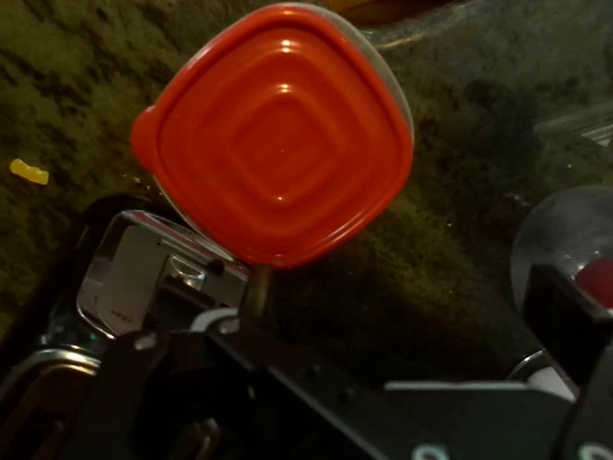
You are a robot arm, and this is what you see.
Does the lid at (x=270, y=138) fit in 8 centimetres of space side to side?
no
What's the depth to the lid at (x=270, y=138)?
31.1 centimetres, roughly.
